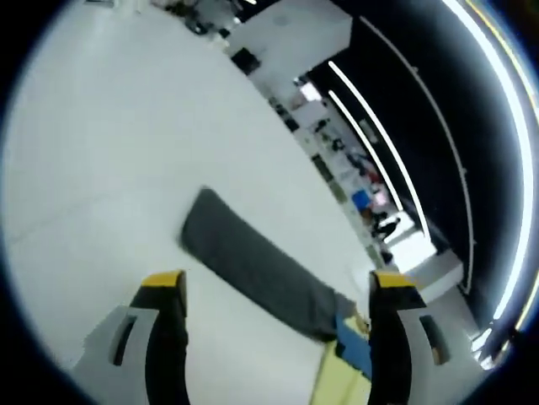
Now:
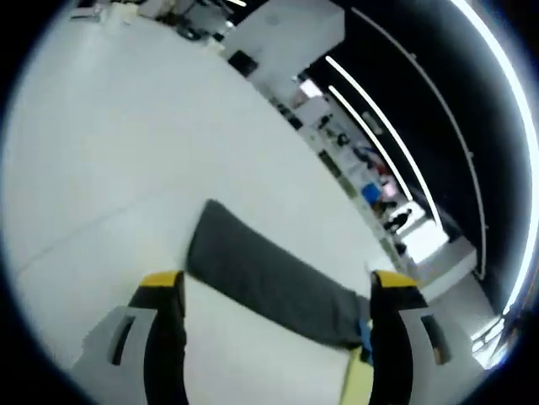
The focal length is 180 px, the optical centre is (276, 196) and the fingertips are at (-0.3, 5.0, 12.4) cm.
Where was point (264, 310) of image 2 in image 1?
[245, 290]
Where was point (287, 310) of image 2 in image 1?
[266, 293]
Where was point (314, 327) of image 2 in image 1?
[290, 314]
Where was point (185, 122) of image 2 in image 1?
[187, 116]
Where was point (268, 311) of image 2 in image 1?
[248, 292]
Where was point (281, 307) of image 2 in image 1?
[261, 291]
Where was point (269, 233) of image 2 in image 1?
[257, 224]
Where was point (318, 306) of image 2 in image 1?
[295, 295]
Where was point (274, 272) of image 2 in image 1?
[258, 259]
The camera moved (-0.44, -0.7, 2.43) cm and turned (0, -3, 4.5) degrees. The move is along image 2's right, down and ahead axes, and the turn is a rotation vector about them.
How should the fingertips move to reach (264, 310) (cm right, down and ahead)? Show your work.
In image 1: (245, 290)
Lens distortion: too large to triangulate
Depth ≈ 14.4 cm
Right of the camera ≈ -1.1 cm
Down from the camera ≈ 10.7 cm
Offset = (right, down, depth) - fingertips = (-1.1, 10.7, 14.4) - (-0.3, 5.0, 12.4) = (-0.8, 5.7, 2.0) cm
Would closing now pinch that exact spot? no
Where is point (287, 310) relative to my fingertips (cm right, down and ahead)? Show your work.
In image 1: (266, 293)
Lens distortion: too large to triangulate
Depth ≈ 16.3 cm
Right of the camera ≈ 1.2 cm
Down from the camera ≈ 12.0 cm
Offset = (right, down, depth) - fingertips = (1.2, 12.0, 16.3) - (-0.3, 5.0, 12.4) = (1.5, 7.0, 3.9) cm
Would closing now pinch that exact spot? no
